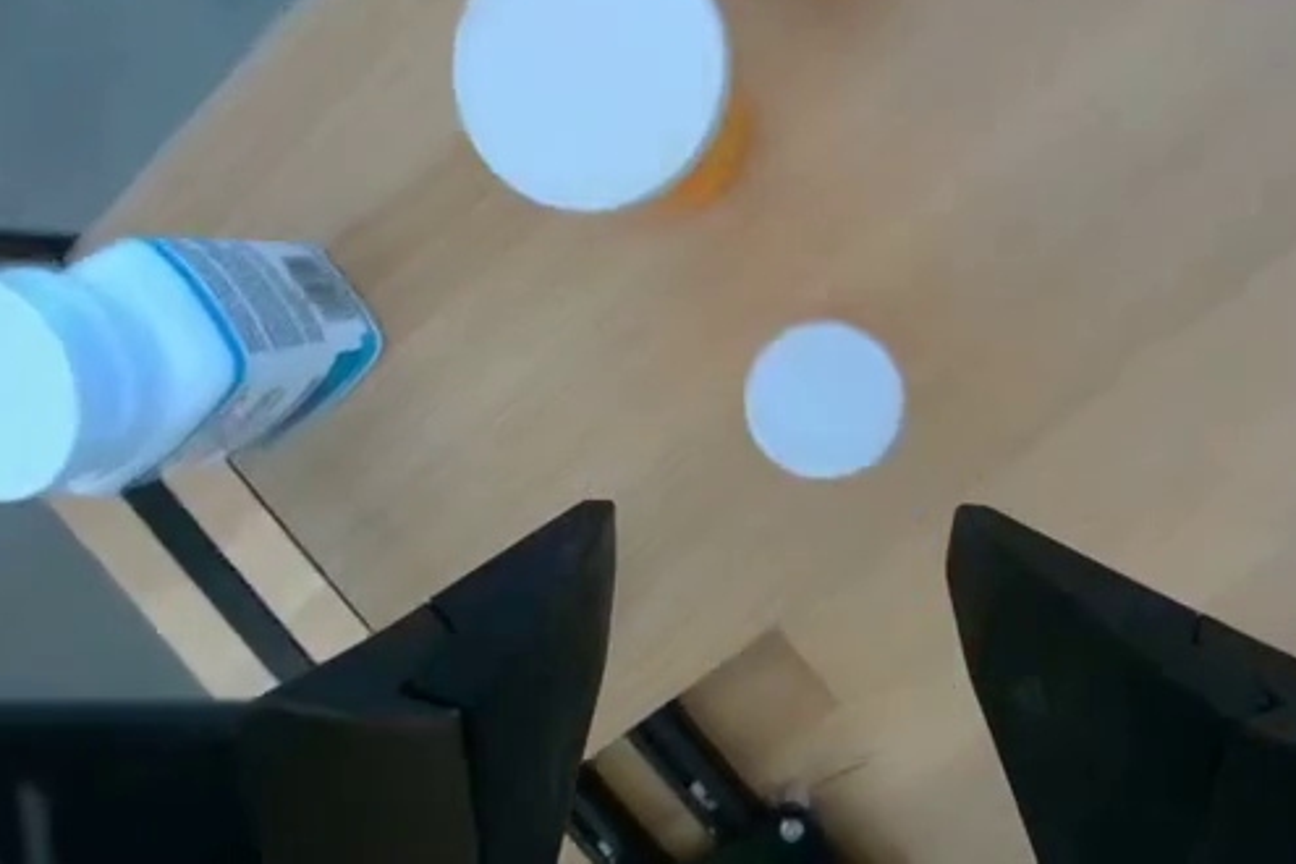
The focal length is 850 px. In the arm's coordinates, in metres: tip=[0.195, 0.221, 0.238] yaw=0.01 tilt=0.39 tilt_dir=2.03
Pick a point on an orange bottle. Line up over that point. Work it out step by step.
Orange bottle: pixel (590, 66)
Spot straight below the gripper: (822, 482)
Offset right in the image ≈ -0.030 m
Offset up in the image ≈ 0.069 m
Image right, in the arm's axes = (cos(yaw), sin(yaw)) = (cos(0.01), sin(0.01)) = (1.000, 0.010)
Image up, in the arm's axes = (-sin(yaw), cos(yaw)) = (-0.010, 1.000)
Move = offset right * image right + offset up * image up = -0.030 * (1.000, 0.010) + 0.069 * (-0.010, 1.000) = (-0.031, 0.069) m
New position = tip + move = (0.195, 0.221) + (-0.031, 0.069) = (0.164, 0.290) m
Distance to move = sqrt((-0.031)^2 + 0.069^2) = 0.076 m
Lined up already (within 0.02 m)? 0.076 >= 0.02, so no
